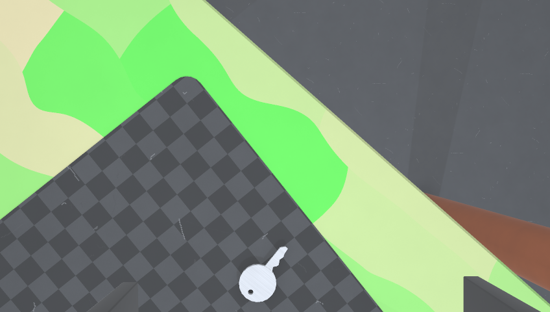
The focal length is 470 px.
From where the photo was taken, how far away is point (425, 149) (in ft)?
4.24

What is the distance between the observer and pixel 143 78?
0.35 metres

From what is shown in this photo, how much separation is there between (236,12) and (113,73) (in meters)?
0.98

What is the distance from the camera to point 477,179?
129.8 cm

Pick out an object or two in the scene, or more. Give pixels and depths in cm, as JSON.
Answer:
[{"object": "key", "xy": [261, 278], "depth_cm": 34.9}]

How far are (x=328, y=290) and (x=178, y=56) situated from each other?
8.25 inches

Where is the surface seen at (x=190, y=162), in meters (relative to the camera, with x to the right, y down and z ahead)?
(-0.063, 0.005, 0.349)

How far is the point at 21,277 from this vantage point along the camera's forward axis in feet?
1.14

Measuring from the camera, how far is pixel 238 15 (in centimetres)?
127.1

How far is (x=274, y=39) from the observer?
4.182ft

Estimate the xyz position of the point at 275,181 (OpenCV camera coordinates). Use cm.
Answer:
(0.0, 1.9, 35.1)

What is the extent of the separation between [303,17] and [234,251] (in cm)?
103.3

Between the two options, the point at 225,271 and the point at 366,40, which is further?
the point at 366,40

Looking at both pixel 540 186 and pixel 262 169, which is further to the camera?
pixel 540 186

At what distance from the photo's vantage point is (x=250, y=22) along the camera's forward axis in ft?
4.17

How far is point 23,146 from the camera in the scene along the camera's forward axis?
34.6cm

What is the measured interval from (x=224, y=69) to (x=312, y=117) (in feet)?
0.25
